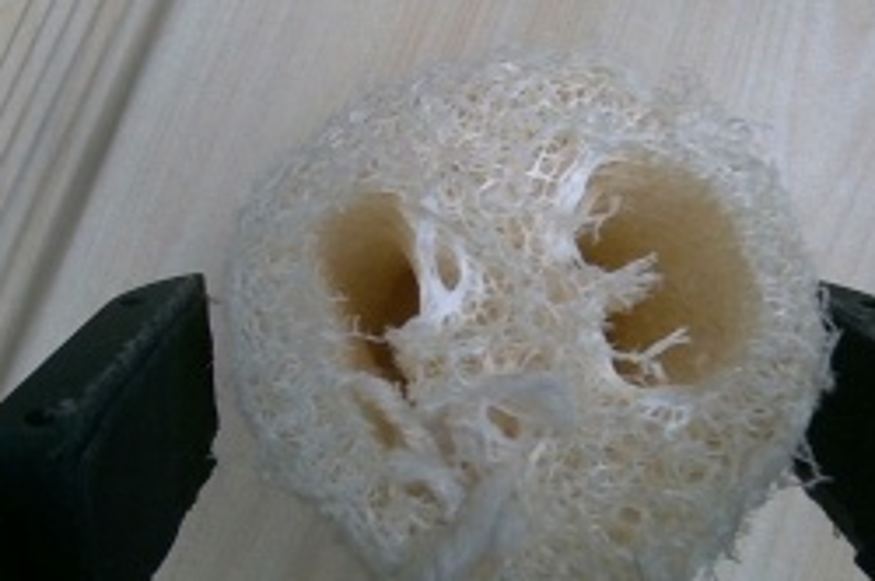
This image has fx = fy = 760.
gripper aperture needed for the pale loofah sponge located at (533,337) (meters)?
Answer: 0.058 meters
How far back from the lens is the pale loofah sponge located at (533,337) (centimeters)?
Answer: 7.5 centimeters
